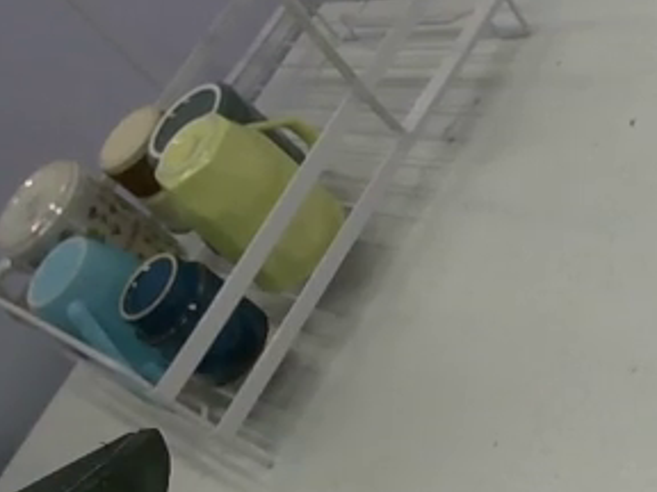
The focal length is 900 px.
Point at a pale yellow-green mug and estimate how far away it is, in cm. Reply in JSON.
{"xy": [220, 174], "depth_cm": 55.6}
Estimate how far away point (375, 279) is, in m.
0.646
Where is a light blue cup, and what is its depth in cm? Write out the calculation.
Position in the image: (78, 283)
Edges: (87, 343), (136, 258)
Span in pixels = sqrt((136 - 87)**2 + (343 - 258)**2) = 98 px
Real span ~ 6.6 cm
Distance from the camera = focal length * real span / span in pixels = 900 * 6.6 / 98 = 60.6 cm
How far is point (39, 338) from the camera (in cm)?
83.6
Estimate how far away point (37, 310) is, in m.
0.585
